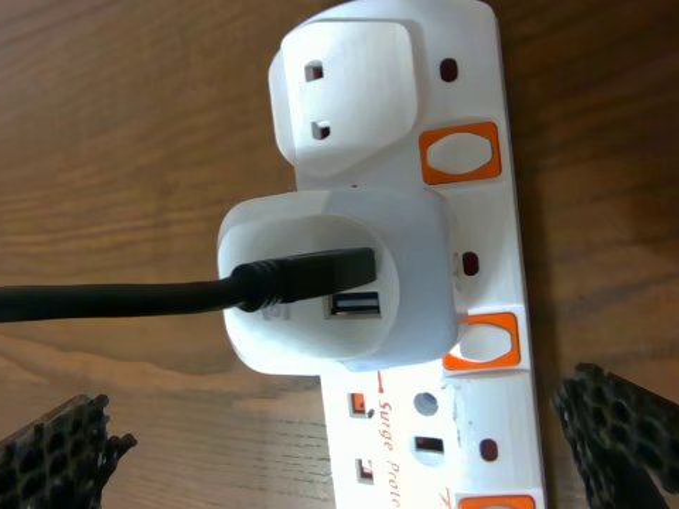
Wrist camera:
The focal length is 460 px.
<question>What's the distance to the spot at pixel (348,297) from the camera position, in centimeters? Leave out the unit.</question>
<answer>11.4</answer>
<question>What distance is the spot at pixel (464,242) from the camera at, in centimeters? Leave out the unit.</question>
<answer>13.3</answer>
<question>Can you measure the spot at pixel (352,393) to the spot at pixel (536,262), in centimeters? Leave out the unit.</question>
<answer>7.2</answer>
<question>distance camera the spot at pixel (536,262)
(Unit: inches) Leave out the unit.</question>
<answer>5.8</answer>
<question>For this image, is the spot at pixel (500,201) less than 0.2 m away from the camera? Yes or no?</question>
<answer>Yes.</answer>
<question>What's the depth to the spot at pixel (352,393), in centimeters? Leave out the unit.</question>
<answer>15.2</answer>
